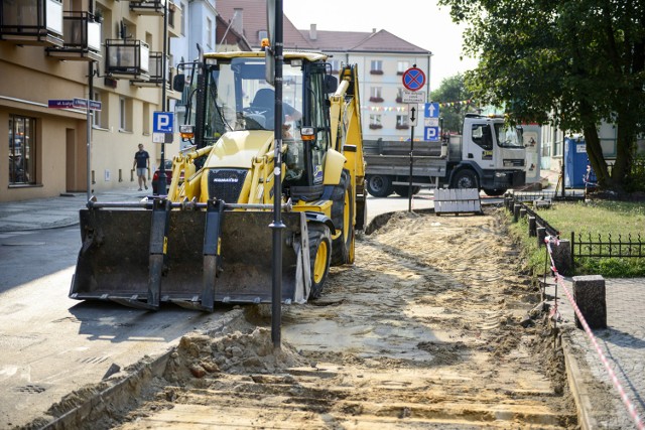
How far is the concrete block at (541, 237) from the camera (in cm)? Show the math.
Endpoints: (540, 225), (540, 247)
Physical size ≈ 33.5 cm
Apparent size = 247 - 225 = 22 px
Focal length ≈ 890 px
Depth = focal length × physical size / apparent size = 890 × 33.5 / 22 = 1355.2 cm
